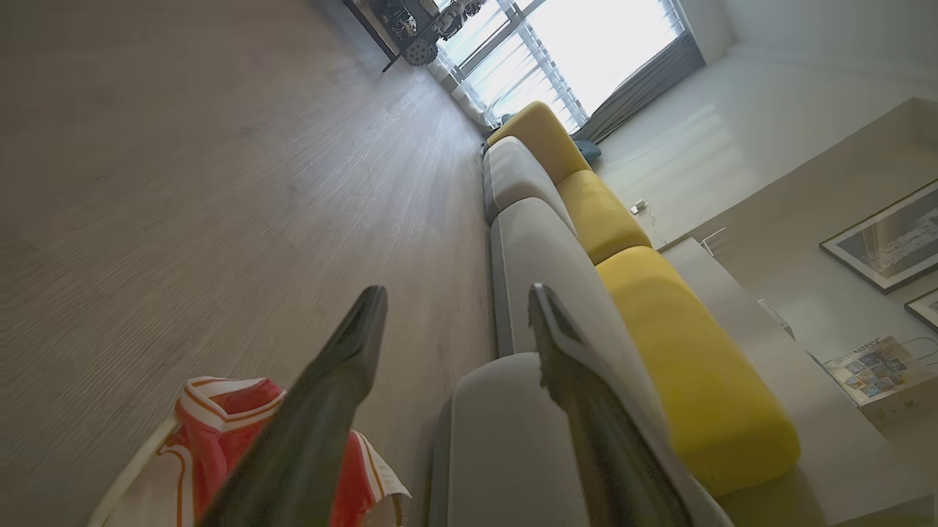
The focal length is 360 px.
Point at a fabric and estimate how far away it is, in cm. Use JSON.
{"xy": [536, 126], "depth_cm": 282.6}
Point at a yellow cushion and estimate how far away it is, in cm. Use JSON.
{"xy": [734, 438], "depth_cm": 103.5}
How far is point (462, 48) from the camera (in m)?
3.369
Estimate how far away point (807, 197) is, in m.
2.073
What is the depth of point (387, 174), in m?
1.326
